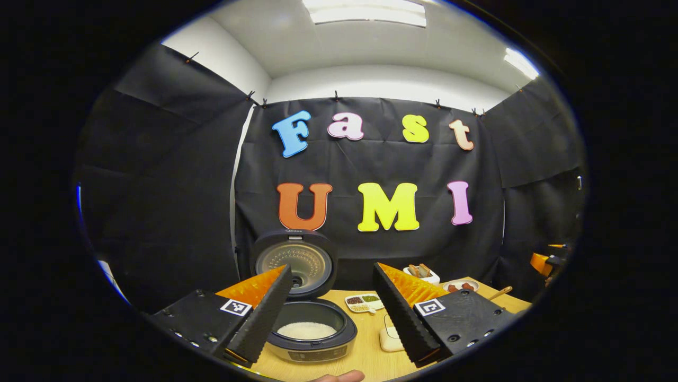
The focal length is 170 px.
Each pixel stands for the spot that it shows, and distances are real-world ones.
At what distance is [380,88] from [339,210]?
1.141 meters

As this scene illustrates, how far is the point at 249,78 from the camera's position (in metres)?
1.178

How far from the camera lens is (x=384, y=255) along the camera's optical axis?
813 mm

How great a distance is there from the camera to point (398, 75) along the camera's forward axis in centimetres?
112.7

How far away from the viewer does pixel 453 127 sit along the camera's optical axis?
33.75 inches

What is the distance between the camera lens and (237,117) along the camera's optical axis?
848 millimetres

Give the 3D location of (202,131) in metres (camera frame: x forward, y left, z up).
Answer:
(0.629, 0.731, 0.380)

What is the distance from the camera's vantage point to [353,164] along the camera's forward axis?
92.9 centimetres

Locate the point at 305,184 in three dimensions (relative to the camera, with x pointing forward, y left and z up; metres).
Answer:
(0.916, 0.178, 0.053)

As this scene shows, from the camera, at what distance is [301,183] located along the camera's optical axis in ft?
3.015

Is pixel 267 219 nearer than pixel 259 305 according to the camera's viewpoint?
No

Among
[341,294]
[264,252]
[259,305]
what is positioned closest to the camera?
[259,305]

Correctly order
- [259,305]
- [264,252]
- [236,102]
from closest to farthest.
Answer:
[259,305] → [264,252] → [236,102]

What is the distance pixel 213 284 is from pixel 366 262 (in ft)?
2.960

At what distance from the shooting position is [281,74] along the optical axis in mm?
1478

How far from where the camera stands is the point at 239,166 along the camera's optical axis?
92.2cm

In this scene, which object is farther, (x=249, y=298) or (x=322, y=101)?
(x=322, y=101)

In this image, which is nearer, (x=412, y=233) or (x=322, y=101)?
(x=412, y=233)

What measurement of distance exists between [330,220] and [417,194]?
0.499m

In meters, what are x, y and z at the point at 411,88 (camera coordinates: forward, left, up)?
(1.039, -0.607, 0.983)

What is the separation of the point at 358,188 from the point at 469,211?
0.666 metres

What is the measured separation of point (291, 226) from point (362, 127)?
0.780 metres

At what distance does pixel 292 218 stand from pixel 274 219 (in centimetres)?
10.9
